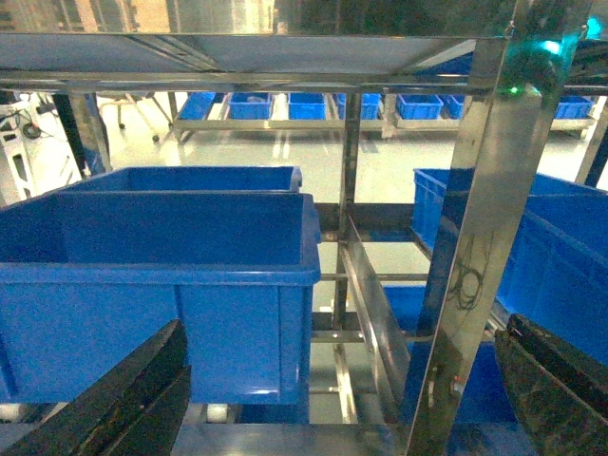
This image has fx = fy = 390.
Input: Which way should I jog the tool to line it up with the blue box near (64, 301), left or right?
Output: Left.
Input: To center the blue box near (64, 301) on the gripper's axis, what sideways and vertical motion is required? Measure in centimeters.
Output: 25.7 centimeters to the left / 18.0 centimeters down.
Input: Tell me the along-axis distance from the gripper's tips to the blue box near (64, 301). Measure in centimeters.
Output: 22.5 centimeters.
